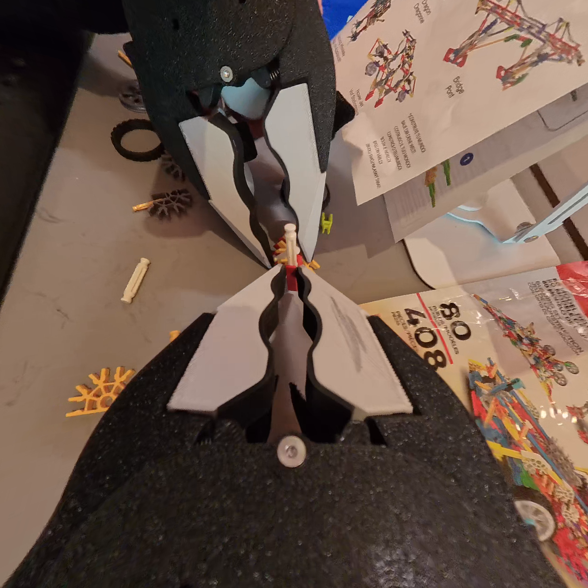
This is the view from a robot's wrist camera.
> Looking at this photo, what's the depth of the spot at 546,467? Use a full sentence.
The z-distance from the camera to the spot at 546,467 is 0.166 m.
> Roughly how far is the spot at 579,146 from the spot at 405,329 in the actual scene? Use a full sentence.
The distance from the spot at 579,146 to the spot at 405,329 is 0.439 m.
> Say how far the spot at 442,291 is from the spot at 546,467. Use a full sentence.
Taking depth into account, the spot at 442,291 and the spot at 546,467 are 0.134 m apart.
